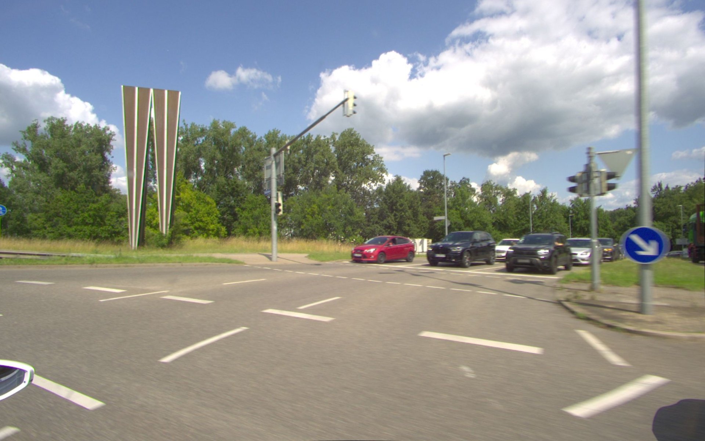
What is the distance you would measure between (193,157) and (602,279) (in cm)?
8260

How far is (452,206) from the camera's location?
7021 centimetres

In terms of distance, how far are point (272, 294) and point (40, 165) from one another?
87.4 m

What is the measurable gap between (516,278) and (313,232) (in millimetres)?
52799

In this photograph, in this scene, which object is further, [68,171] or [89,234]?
[68,171]

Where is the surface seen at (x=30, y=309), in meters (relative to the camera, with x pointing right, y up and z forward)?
(-6.08, -1.49, 6.80)

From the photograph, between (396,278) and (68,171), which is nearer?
(396,278)

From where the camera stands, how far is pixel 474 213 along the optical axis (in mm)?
69268

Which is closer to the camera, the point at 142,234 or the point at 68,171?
the point at 142,234

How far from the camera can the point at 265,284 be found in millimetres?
9949

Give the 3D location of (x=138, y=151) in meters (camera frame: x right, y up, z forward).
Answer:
(-16.01, 5.44, 26.93)

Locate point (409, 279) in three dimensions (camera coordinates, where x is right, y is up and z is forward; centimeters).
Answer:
(187, -165, 1186)

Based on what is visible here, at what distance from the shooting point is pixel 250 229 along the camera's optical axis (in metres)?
59.4

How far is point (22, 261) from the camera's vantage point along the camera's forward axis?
45.6 feet

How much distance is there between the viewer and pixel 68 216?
55136 mm

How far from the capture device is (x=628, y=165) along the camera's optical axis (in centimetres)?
893

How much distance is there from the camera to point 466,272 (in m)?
14.4

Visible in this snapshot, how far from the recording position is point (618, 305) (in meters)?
6.64

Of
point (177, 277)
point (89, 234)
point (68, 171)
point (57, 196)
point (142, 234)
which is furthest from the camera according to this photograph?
point (68, 171)

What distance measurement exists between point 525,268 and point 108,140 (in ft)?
265

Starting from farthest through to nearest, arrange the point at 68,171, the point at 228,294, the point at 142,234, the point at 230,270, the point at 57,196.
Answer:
1. the point at 68,171
2. the point at 57,196
3. the point at 142,234
4. the point at 230,270
5. the point at 228,294

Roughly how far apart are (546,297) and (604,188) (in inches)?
119

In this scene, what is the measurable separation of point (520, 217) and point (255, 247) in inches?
2348
